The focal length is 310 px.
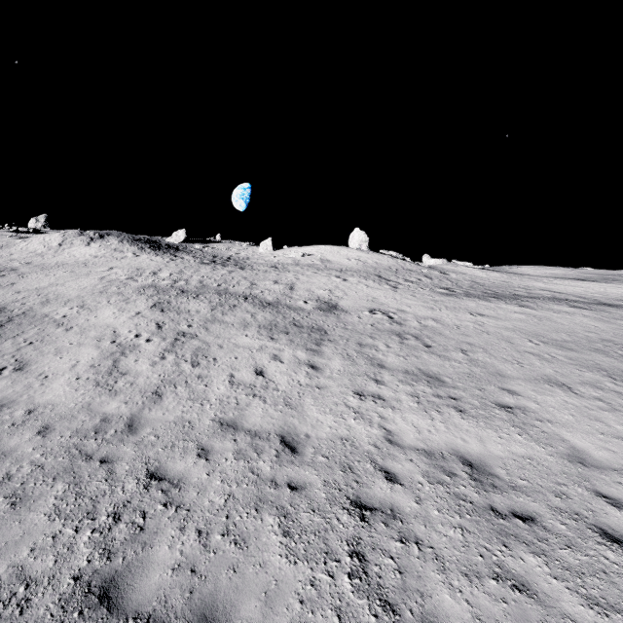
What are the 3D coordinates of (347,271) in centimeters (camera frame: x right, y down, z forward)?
(375, -426, 3288)

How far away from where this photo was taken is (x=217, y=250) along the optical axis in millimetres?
50375

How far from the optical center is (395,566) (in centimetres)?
462

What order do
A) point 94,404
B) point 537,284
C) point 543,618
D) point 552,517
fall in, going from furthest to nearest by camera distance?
point 537,284 → point 94,404 → point 552,517 → point 543,618

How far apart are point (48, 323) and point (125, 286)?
8.66 metres

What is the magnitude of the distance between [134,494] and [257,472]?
2.27 meters

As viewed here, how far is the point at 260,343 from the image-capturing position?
13719mm

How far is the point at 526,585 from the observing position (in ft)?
14.4

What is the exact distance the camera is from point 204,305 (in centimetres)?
1959

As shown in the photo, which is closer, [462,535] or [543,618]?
[543,618]

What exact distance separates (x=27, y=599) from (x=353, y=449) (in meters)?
5.72

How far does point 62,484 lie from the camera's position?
599 cm

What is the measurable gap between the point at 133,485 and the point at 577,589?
7369 mm

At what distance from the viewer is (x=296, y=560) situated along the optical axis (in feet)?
15.3

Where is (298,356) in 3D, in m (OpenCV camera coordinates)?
(-0.52, 1.80, 12.37)

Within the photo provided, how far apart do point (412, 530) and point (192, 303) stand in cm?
1793

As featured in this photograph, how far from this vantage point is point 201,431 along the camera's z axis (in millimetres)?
7836

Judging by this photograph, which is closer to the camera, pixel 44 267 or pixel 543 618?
pixel 543 618

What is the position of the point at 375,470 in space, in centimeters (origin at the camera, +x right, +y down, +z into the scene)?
(135, 338, 661)

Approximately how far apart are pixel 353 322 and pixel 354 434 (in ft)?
30.0

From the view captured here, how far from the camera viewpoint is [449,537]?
510cm

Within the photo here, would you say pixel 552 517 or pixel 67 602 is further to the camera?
pixel 552 517

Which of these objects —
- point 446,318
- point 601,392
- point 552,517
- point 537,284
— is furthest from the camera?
point 537,284
